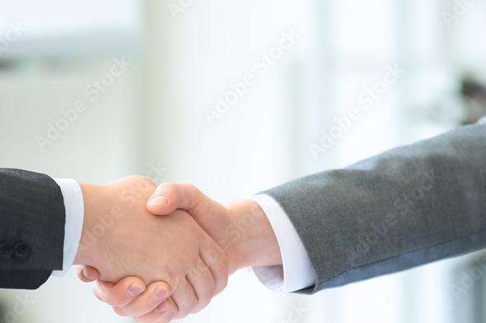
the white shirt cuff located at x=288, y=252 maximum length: 8.6 centimeters
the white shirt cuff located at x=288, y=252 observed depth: 118.8 centimeters
